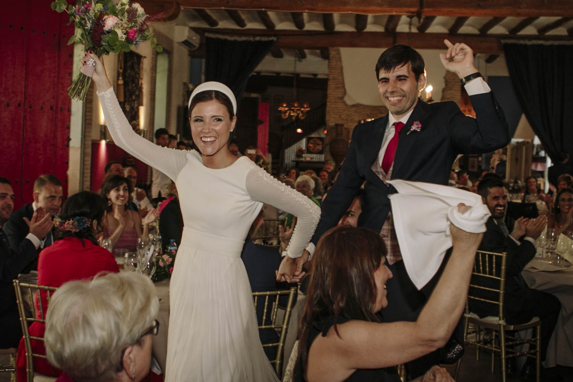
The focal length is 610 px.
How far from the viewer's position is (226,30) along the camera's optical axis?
43.9ft

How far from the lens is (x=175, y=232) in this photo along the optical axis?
4181 millimetres

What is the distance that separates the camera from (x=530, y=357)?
456 cm

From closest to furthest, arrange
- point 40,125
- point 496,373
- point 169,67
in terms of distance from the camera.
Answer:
point 496,373
point 40,125
point 169,67

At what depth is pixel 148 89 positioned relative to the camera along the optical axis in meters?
10.7

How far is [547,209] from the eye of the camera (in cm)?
816

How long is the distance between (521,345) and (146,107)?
767 cm

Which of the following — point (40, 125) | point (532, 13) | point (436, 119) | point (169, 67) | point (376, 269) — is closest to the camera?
point (376, 269)

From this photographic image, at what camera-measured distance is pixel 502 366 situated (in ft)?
13.5

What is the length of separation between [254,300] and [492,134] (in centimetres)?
130

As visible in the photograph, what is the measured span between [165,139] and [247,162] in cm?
775

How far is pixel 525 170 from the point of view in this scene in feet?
48.4

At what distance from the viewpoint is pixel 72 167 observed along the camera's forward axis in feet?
25.5

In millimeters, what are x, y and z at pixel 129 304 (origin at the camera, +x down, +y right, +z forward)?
(261, -363, 1448)

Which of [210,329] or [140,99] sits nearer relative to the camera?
[210,329]

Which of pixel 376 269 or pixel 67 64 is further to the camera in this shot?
pixel 67 64

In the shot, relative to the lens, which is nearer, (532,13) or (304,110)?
(532,13)

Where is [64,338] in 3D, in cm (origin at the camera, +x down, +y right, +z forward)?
(33, -49, 140)

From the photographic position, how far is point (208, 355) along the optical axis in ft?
7.58

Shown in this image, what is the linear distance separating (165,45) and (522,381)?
9.19m

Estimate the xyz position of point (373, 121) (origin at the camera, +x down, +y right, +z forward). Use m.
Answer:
(-0.27, 0.34, 2.36)

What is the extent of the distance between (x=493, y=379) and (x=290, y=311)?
254 centimetres

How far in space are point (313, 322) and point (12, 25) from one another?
473cm
